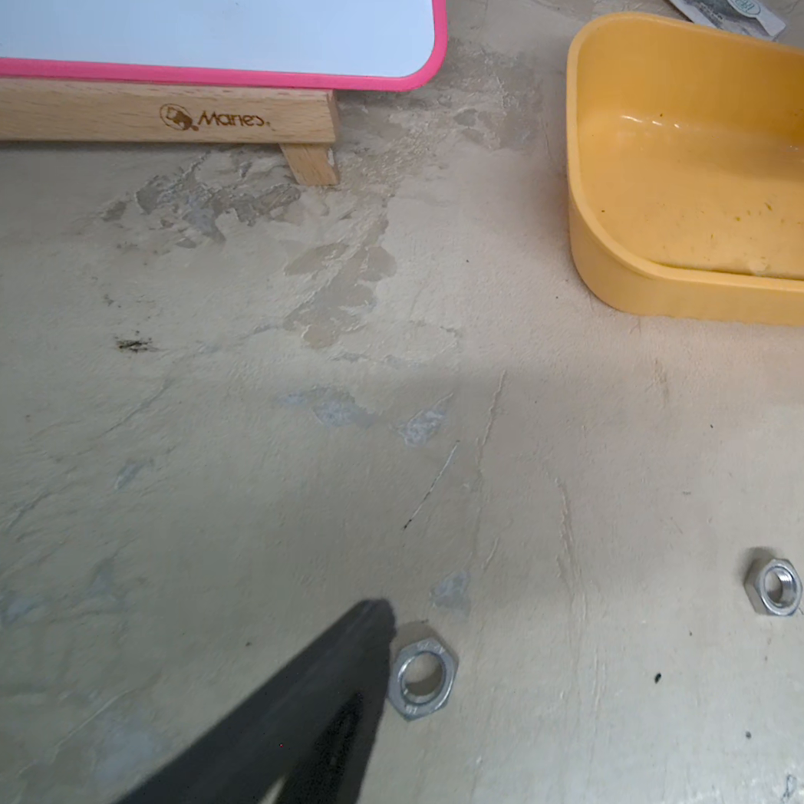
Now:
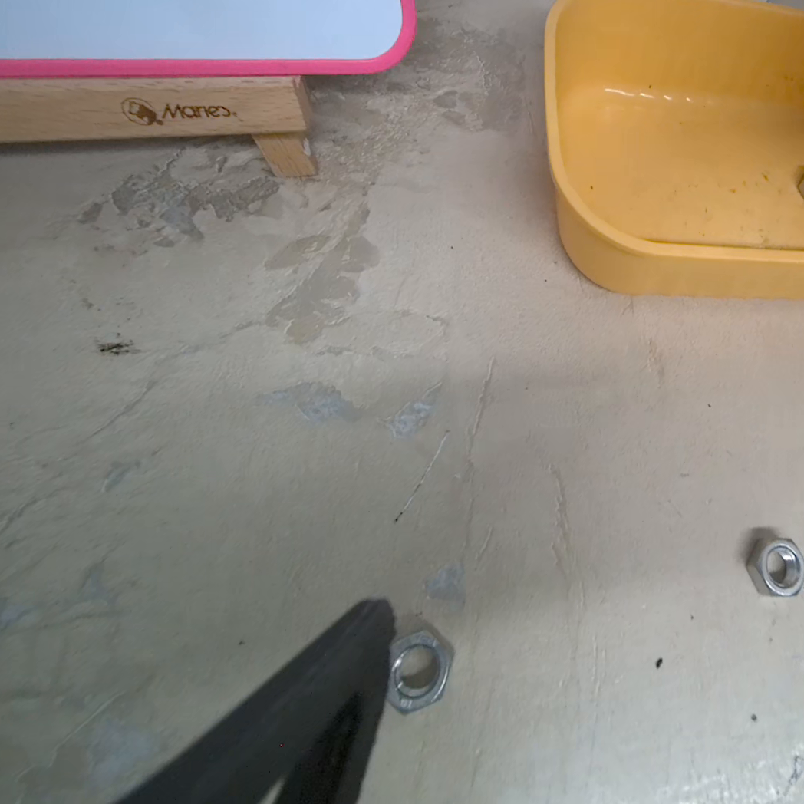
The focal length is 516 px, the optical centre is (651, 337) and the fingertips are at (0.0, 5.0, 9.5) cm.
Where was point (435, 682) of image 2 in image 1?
[440, 690]
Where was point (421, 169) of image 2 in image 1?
[440, 183]
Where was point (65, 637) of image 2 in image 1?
[72, 633]
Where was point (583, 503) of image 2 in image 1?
[587, 517]
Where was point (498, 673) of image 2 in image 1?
[500, 683]
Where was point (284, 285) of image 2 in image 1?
[302, 290]
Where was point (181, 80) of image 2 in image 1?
[219, 89]
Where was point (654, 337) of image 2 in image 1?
[659, 357]
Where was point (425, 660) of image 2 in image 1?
[431, 668]
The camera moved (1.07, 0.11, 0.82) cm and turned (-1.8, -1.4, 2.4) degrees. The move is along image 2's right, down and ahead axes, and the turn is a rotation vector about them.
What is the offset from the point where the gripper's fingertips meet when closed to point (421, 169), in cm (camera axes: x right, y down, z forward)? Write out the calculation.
Match in image 1: (440, 183)
Lens distortion: small
Corrected for the turn = (440, 183) rotated by (1.8, 1.4, -2.4) degrees = (446, 176)
Parallax in x = 446 - 421 = 25 px
Pixels from centre = 446 - 651 = -205 px
Depth = (focal length · move right - pixels from centre · move ahead) / parallax = (516 · 1.07 - (-205) · 0.82) / 25 = (552.12 - (-168.1)) / 25 = 720.22 / 25 = 28.8 cm
Right of the camera ≈ -12.8 cm
Down from the camera ≈ -8.8 cm
Offset = (right, down, depth) - fingertips = (-12.8, -8.8, 28.8) - (0.0, 5.0, 9.5) = (-12.8, -13.8, 19.3) cm
Would the fingertips close on that exact spot? no
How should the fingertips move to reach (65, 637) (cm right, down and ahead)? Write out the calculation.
Match in image 1: (72, 633)
Lens distortion: small
Corrected for the turn = (72, 633) rotated by (1.8, 1.4, -2.4) degrees = (121, 627)
Parallax in x = 121 - 65 = 56 px
Pixels from centre = 121 - 651 = -530 px
Depth = (focal length · move right - pixels from centre · move ahead) / parallax = (516 · 1.07 - (-530) · 0.82) / 56 = (552.12 - (-434.6)) / 56 = 986.72 / 56 = 17.6 cm
Right of the camera ≈ -20.1 cm
Down from the camera ≈ 9.7 cm
Offset = (right, down, depth) - fingertips = (-20.1, 9.7, 17.6) - (0.0, 5.0, 9.5) = (-20.1, 4.7, 8.1) cm
Would the fingertips close on that exact spot? no
